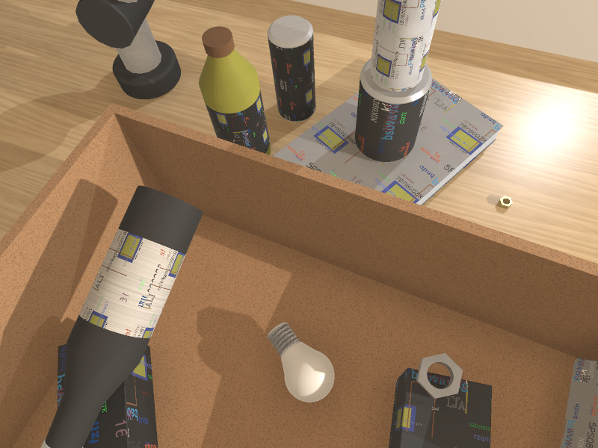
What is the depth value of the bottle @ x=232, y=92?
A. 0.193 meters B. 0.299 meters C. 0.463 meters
C
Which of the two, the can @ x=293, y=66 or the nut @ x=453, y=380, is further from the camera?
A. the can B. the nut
A
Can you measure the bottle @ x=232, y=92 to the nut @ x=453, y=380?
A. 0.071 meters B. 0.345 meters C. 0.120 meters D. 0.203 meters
B
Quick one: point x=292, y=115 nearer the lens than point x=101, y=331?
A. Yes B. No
B
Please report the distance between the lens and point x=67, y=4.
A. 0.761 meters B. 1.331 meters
A
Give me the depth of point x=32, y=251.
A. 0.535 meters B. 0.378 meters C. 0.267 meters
B
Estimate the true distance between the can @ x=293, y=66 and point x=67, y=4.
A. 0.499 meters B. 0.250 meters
A
